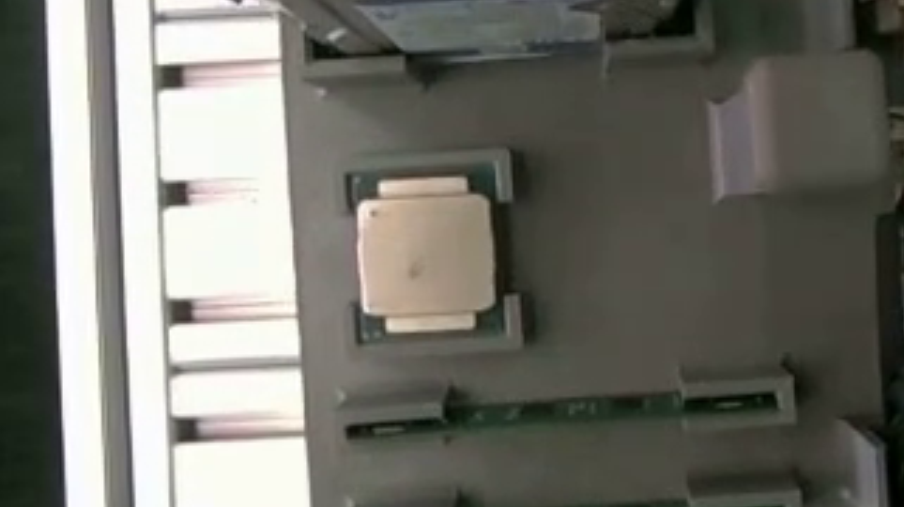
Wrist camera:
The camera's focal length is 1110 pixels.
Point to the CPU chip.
426,254
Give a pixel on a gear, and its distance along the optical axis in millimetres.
can't see any gear
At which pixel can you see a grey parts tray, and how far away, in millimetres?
620,184, 371 mm
